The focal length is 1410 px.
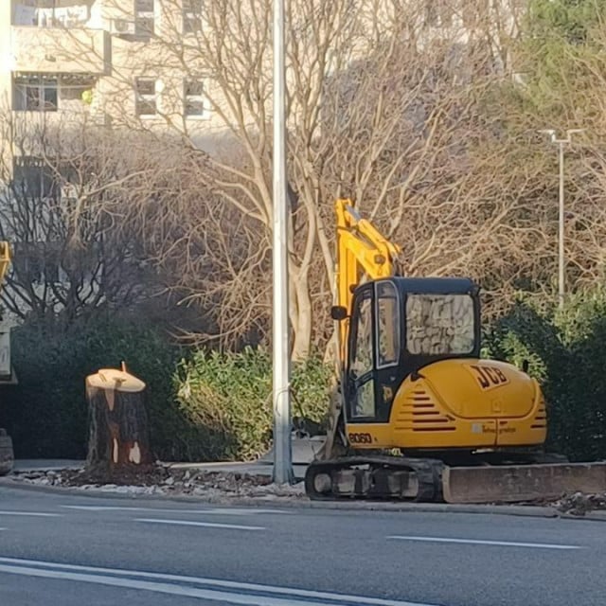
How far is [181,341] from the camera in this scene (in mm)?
34562

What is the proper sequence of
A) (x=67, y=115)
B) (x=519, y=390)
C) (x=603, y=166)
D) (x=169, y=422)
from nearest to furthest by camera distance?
(x=519, y=390) < (x=169, y=422) < (x=603, y=166) < (x=67, y=115)

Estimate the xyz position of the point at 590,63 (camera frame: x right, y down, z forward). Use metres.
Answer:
(7.27, -6.05, 35.72)

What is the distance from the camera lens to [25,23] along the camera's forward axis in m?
51.5

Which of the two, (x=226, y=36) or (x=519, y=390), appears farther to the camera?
(x=226, y=36)

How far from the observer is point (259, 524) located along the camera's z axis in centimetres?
1427

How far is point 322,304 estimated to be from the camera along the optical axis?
3338 centimetres

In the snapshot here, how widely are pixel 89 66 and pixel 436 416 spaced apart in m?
22.4

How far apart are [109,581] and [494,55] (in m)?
24.8

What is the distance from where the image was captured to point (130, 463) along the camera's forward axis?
77.7 ft

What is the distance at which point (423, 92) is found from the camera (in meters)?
31.9

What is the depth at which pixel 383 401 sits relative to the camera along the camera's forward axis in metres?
17.4

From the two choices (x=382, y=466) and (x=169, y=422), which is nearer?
(x=382, y=466)

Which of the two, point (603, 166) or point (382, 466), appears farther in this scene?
point (603, 166)

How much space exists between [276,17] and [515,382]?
7.07 metres

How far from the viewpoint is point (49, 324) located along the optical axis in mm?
41875

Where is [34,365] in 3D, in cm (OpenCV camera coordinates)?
(-619, 143, 3253)

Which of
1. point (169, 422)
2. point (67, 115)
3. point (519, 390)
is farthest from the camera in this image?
point (67, 115)

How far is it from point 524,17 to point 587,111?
9.54 ft

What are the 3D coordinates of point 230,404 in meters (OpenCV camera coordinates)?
(-1.51, 2.12, 29.34)

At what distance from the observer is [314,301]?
1314 inches

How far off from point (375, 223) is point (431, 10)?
16.4 ft

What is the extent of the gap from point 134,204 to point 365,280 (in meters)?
16.0
